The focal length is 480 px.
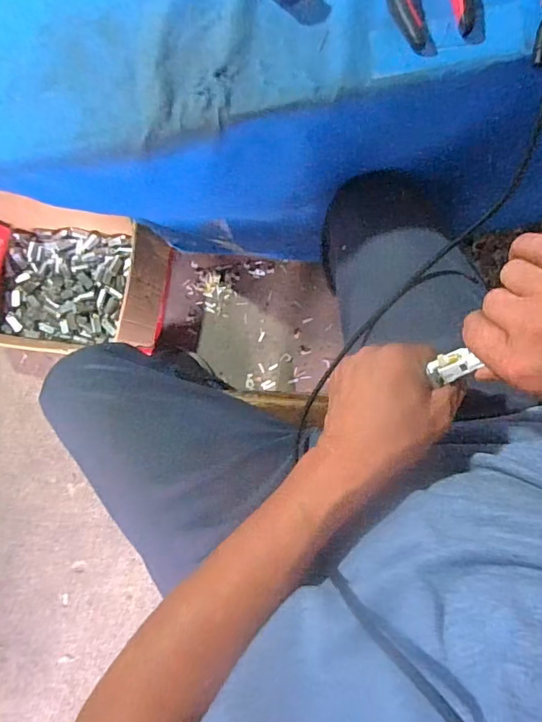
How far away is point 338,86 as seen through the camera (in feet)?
1.205

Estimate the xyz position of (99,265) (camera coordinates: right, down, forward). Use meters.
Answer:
(-0.362, -0.207, 1.048)

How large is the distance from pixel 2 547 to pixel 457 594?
1064mm

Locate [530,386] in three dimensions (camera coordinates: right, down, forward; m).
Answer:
(0.144, 0.013, 0.260)

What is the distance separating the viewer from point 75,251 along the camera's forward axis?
41.50 inches

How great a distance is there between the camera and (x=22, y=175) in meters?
0.443

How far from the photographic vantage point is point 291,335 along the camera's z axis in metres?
1.007

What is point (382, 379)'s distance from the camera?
12.90 inches

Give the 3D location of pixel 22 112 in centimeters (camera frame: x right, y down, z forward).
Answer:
(-21.5, -21.8, 42.6)

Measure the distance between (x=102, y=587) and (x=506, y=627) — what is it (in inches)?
37.72

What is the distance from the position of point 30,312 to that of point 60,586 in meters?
0.575

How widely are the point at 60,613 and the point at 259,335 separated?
0.692 meters

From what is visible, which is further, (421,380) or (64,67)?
(64,67)

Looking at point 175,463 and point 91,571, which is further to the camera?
point 91,571

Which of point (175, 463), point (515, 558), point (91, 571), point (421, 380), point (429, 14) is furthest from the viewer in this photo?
point (91, 571)

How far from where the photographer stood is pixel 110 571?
102.8cm

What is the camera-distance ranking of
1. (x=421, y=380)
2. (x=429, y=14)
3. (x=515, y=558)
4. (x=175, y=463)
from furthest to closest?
(x=175, y=463), (x=429, y=14), (x=421, y=380), (x=515, y=558)

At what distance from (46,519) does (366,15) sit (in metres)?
1.073

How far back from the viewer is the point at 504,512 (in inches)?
12.03

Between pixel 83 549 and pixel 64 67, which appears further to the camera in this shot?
pixel 83 549

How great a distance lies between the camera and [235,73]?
38.0 cm

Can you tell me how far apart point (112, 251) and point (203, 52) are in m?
0.708

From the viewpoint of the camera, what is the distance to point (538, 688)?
21.9 cm
